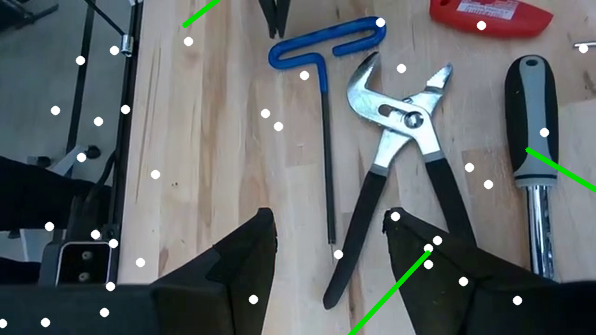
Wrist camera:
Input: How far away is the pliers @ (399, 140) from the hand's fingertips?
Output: Approximately 0.129 m.
